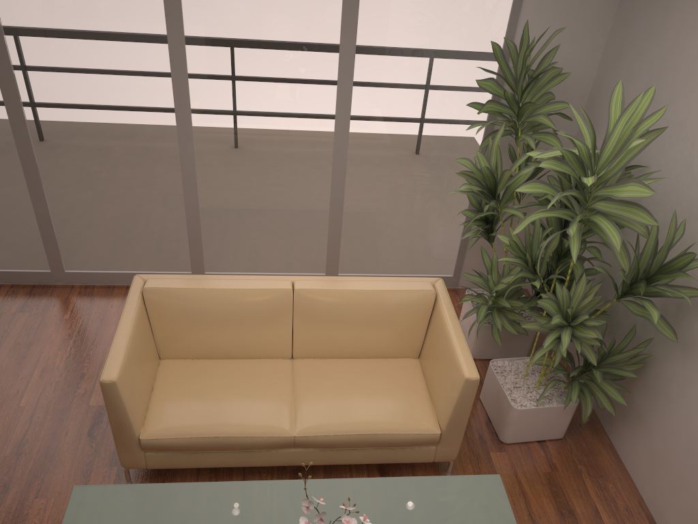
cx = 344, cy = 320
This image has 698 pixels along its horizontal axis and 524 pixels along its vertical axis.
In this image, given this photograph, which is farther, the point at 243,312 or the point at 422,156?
the point at 422,156

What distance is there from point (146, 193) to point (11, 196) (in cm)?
89

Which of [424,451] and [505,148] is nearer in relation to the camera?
[424,451]

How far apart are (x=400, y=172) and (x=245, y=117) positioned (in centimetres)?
111

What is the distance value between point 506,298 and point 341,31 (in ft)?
6.26

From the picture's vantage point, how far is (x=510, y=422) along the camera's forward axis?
11.5 feet

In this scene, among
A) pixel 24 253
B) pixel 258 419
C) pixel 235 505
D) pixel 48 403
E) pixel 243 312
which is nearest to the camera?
pixel 235 505

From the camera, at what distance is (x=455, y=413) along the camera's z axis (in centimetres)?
305

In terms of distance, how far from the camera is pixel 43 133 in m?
3.83

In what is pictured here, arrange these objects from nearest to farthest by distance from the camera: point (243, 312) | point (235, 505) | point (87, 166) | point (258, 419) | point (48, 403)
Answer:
point (235, 505), point (258, 419), point (243, 312), point (48, 403), point (87, 166)

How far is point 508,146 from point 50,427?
344 centimetres

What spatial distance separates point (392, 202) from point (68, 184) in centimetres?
223

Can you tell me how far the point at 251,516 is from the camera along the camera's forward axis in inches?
97.8

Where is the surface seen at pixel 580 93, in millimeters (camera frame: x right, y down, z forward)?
(1558, -1496, 3974)

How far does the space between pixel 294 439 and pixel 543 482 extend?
147 centimetres

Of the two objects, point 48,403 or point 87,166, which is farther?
point 87,166

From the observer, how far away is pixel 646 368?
3.36 metres

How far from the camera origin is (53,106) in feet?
12.2

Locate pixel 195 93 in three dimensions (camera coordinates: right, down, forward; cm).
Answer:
(-93, -142, 375)

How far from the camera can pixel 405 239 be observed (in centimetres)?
455

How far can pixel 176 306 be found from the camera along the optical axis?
3243 millimetres

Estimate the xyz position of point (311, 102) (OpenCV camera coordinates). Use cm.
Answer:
(-21, -139, 385)

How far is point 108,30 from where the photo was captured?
138 inches
